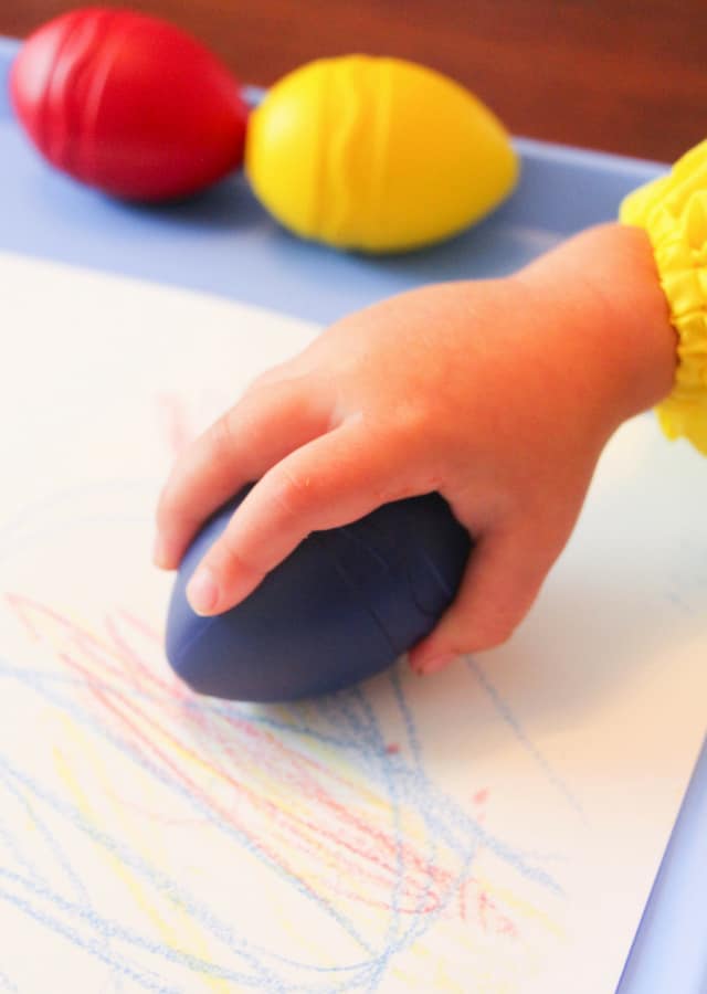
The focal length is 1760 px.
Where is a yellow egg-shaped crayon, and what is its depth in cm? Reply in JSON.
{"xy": [376, 155], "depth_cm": 36.5}
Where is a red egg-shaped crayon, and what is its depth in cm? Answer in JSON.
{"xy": [129, 103], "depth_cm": 37.5}
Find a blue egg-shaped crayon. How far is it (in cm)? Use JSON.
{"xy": [322, 604], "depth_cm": 27.4}
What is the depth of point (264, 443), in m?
0.276
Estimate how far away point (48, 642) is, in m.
0.296
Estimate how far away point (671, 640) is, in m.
0.305
